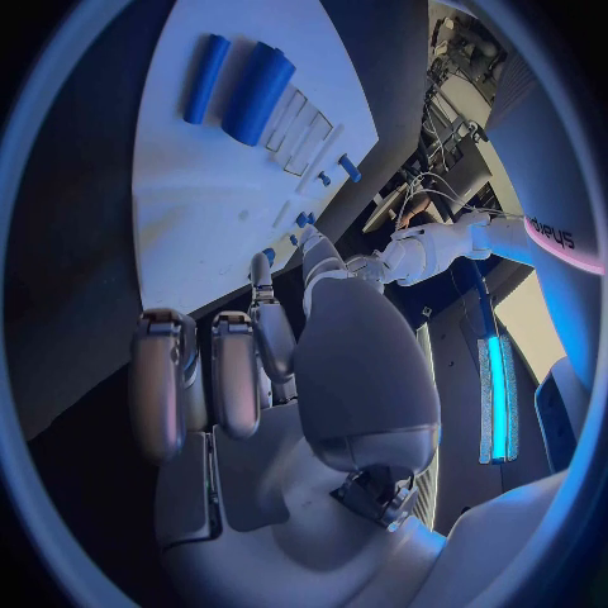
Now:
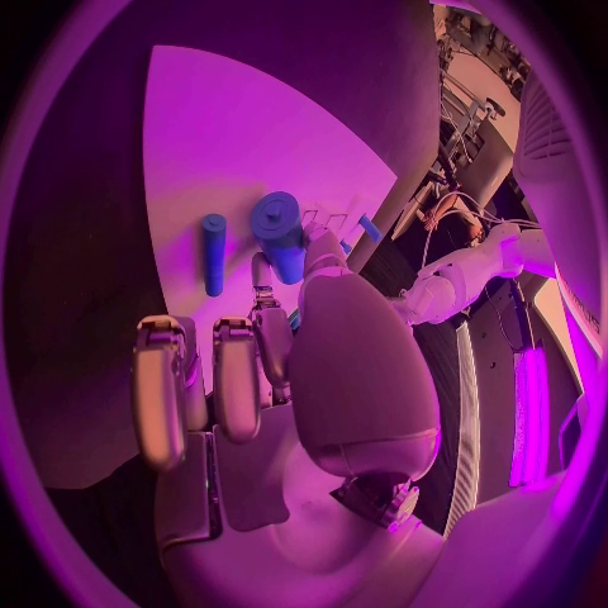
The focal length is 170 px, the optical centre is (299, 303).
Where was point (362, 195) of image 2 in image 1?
[346, 131]
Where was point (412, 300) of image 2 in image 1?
[385, 256]
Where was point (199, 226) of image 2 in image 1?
[206, 43]
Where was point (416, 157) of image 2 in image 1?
[397, 131]
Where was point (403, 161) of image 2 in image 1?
[386, 124]
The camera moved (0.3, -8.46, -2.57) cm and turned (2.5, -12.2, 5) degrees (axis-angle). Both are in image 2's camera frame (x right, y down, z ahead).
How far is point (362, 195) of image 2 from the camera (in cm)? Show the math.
Match in image 1: (346, 131)
Lens distortion: too large to triangulate
Depth ≈ 22.4 cm
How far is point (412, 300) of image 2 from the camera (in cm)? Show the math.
Match in image 1: (385, 256)
Lens distortion: too large to triangulate
Depth ≈ 33.1 cm
